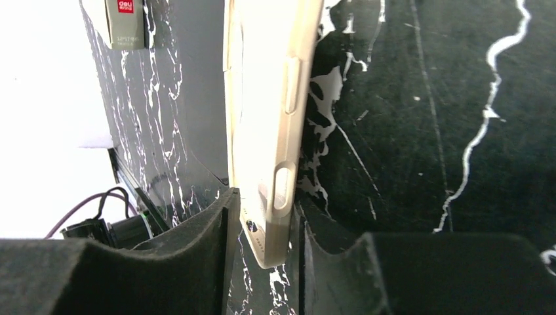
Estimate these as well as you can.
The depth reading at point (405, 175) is 0.101 metres.
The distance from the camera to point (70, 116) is 0.590 metres.
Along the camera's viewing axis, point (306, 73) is 0.101 metres out.
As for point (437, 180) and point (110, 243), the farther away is point (110, 243).
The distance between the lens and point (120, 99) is 0.449 metres.
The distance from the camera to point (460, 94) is 0.081 metres.
